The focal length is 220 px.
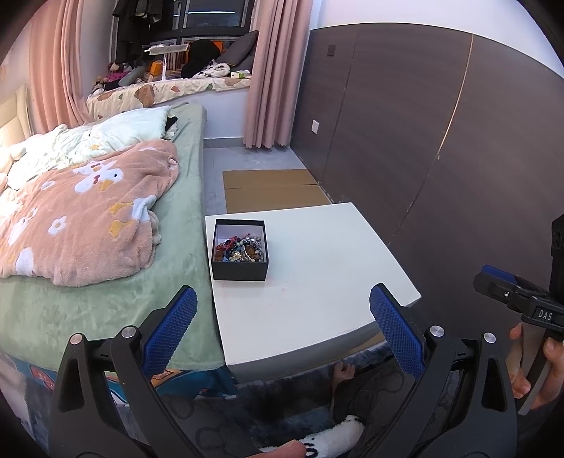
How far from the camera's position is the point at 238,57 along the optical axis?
1507mm

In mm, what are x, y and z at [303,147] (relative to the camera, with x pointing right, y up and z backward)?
(181, 670, -1766)

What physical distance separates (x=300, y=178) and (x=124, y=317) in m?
1.50

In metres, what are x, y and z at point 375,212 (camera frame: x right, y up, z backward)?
(0.485, 0.072, -1.049)

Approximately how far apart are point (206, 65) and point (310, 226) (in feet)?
6.59

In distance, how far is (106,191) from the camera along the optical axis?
432 millimetres

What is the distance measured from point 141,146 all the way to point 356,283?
34.03 inches

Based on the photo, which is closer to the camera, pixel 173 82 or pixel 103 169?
pixel 103 169

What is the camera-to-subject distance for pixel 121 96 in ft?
3.92

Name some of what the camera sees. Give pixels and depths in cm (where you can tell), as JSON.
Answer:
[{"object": "pink blanket", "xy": [81, 218]}, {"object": "white table", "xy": [317, 282], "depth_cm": 44.3}, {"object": "black open box", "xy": [239, 262], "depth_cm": 37.9}, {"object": "bed", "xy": [105, 246], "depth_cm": 32.9}, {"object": "dark wooden wall", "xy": [440, 140], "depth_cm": 61.8}]

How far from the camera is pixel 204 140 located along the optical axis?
5.822 ft

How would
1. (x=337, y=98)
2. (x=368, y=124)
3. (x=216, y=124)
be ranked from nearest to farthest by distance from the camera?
1. (x=368, y=124)
2. (x=337, y=98)
3. (x=216, y=124)

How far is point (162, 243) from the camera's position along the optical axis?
1.480ft

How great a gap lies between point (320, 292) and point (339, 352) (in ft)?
0.97

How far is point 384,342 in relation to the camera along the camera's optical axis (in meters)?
0.76

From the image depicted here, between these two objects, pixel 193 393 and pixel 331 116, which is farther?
pixel 331 116

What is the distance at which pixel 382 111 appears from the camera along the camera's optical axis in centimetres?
87.7

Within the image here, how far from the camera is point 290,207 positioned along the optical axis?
1354 millimetres
